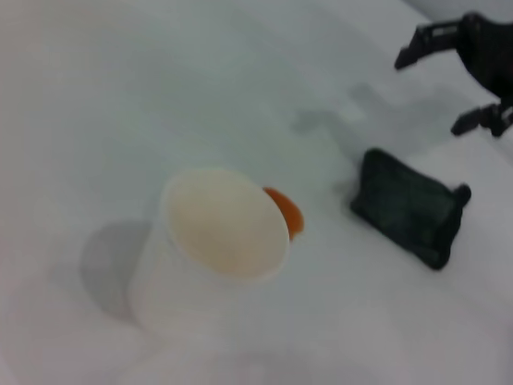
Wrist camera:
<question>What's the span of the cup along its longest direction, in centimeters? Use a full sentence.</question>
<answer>Lengthwise, the cup comes in at around 9.9 cm.</answer>
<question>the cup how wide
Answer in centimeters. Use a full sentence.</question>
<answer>The cup measures 6.4 cm across.</answer>
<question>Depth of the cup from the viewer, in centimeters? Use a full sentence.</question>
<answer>From the lens, the cup is about 32.6 cm away.</answer>
